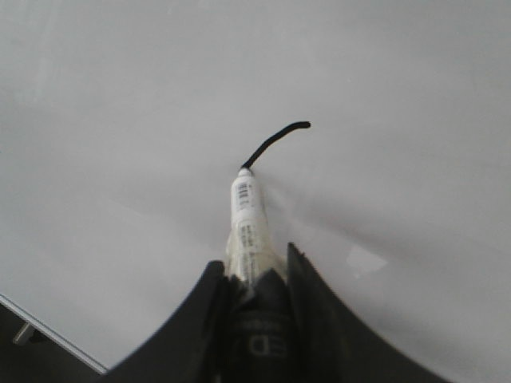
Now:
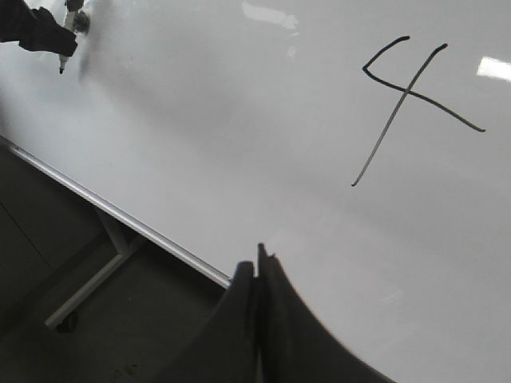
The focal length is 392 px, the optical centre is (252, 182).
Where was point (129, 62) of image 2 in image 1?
out of view
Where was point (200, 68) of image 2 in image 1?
[15, 132]
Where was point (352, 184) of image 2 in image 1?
hidden
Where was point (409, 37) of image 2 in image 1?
[306, 118]
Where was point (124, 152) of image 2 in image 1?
out of view
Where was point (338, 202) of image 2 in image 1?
hidden
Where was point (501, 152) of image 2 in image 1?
[484, 327]
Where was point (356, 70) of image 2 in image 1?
[232, 163]
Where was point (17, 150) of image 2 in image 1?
out of view
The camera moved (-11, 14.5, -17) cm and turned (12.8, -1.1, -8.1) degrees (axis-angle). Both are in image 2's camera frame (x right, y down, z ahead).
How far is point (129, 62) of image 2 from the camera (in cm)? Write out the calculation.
In image 1: out of view, so can't triangulate
Depth by eye ≈ 53.9 cm
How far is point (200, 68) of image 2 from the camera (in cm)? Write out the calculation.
In image 1: (15, 132)
Lens distortion: small
Corrected for the turn = (15, 132) rotated by (-12.8, 1.1, 8.1) degrees = (31, 188)
Parallax in x = 31 − 200 = -169 px
Pixels from centre = 31 − 252 = -221 px
Depth = (focal length × move right − pixels from centre × move ahead) ÷ parallax = (392 × (-11) − (-221) × (-17)) ÷ (-169) = (-4312 − 3757) ÷ (-169) = -8069 ÷ (-169) = 47.7 cm
